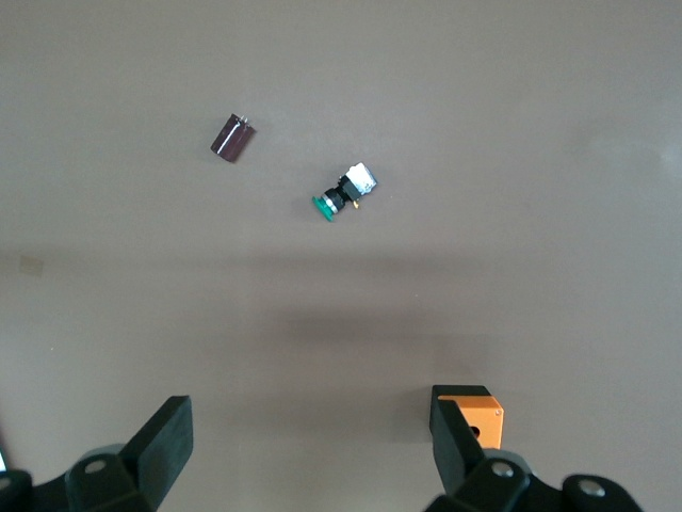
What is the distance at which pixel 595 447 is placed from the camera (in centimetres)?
59.7

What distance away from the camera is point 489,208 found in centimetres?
53.7

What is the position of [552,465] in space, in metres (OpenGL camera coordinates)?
(0.307, -0.305, -0.600)

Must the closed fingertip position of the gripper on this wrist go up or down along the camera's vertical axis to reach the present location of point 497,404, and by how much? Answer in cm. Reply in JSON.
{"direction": "down", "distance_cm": 13.2}

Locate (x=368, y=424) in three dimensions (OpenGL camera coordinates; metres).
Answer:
(0.035, -0.236, -0.585)

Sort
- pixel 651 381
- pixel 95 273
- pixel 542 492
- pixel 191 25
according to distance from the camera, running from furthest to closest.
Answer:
pixel 651 381 > pixel 95 273 > pixel 191 25 > pixel 542 492

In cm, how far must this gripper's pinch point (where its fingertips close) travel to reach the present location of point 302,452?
48.3

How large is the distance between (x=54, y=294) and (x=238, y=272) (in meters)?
0.249

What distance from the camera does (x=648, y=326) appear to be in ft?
1.863

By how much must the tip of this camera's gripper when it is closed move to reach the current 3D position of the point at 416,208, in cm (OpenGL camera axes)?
(10.5, 12.3, -37.2)

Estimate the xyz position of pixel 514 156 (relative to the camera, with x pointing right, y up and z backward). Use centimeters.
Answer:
(21.9, 13.0, -52.6)

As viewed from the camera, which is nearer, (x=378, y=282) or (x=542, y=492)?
(x=542, y=492)

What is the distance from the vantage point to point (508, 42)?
503 mm

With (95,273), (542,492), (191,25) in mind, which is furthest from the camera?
(95,273)

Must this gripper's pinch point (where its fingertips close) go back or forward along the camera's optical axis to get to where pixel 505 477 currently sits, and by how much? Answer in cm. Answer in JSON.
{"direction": "back", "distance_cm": 6.3}

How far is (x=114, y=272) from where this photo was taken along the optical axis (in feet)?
1.781

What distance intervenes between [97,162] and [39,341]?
260 millimetres

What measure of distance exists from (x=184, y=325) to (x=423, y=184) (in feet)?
1.213

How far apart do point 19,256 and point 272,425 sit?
1.332 ft

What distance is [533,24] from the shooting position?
50.1 cm

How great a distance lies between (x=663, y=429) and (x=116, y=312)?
2.595 ft

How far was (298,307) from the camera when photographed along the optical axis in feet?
1.822

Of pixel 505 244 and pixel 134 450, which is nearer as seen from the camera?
pixel 134 450

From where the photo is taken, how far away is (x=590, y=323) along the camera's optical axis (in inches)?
22.27

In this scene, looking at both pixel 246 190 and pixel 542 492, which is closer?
pixel 542 492

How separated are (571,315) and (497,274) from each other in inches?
4.81

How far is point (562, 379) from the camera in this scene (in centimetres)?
57.8
